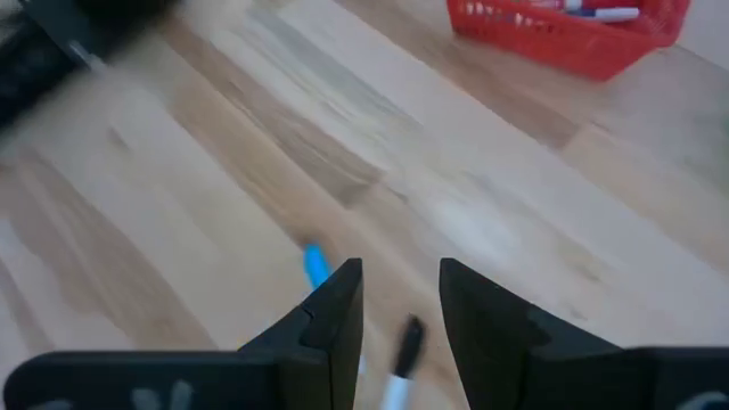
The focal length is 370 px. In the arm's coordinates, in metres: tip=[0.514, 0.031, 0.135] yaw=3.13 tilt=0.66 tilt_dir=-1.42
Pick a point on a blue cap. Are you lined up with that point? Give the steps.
Blue cap: at (317, 268)
Going straight down, the gripper lands at: (408, 295)
Gap right in the image ≈ -0.062 m
Gap up in the image ≈ 0.019 m
Image right, in the arm's axes = (cos(yaw), sin(yaw)) = (cos(3.13), sin(3.13)) = (-1.000, 0.012)
Image up, in the arm's axes = (-sin(yaw), cos(yaw)) = (-0.012, -1.000)
Move = gap right × image right + gap up × image up = -0.062 × (-1.000, 0.012) + 0.019 × (-0.012, -1.000) = (0.062, -0.020) m
Target = tip + move = (0.514, 0.031) + (0.062, -0.020) = (0.576, 0.011) m
Distance to move = √(0.062² + (-0.020)²) = 0.065 m
Lined up (within 0.02 m)? 0.065 ≥ 0.02, so no
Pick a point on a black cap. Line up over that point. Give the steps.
Black cap: at (408, 339)
Going straight down, the gripper lands at: (408, 295)
Gap right in the image ≈ -0.001 m
Gap up in the image ≈ -0.028 m
Image right, in the arm's axes = (cos(yaw), sin(yaw)) = (cos(3.13), sin(3.13)) = (-1.000, 0.012)
Image up, in the arm's axes = (-sin(yaw), cos(yaw)) = (-0.012, -1.000)
Move = gap right × image right + gap up × image up = -0.001 × (-1.000, 0.012) + (-0.028) × (-0.012, -1.000) = (0.001, 0.028) m
Target = tip + move = (0.514, 0.031) + (0.001, 0.028) = (0.515, 0.059) m
Distance to move = √(0.001² + 0.028²) = 0.028 m
Lined up before the move (within 0.02 m)? 0.028 ≥ 0.02, so no
